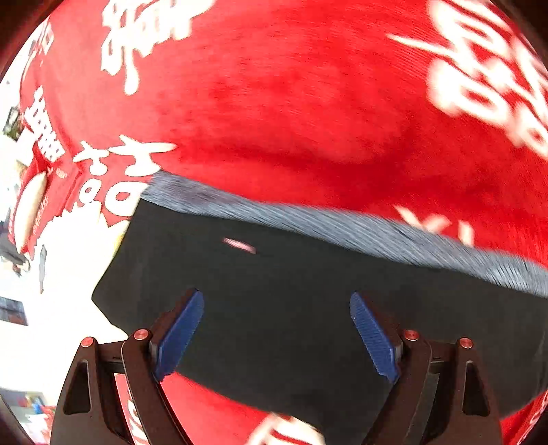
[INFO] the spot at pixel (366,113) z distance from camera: 11.1 cm.
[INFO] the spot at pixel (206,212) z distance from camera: 18.0 cm.
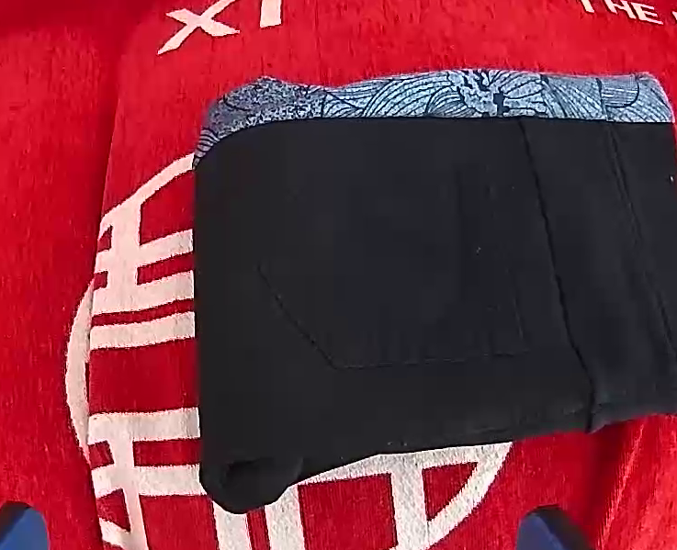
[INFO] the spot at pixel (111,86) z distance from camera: 42.3 cm.
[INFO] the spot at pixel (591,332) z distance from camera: 25.5 cm.
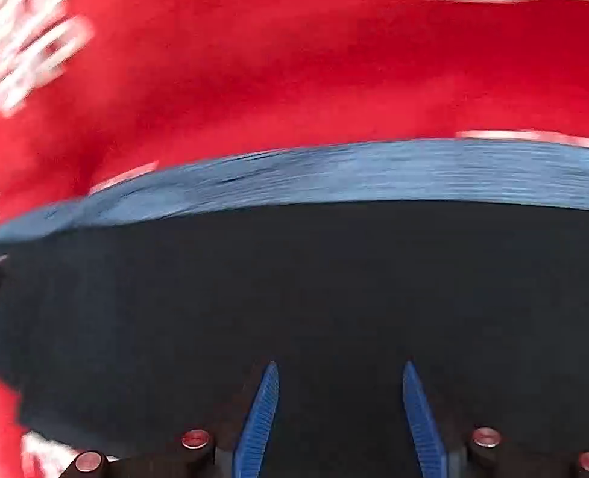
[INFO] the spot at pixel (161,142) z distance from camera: 32.3 cm.
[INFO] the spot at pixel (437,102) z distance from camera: 22.0 cm.
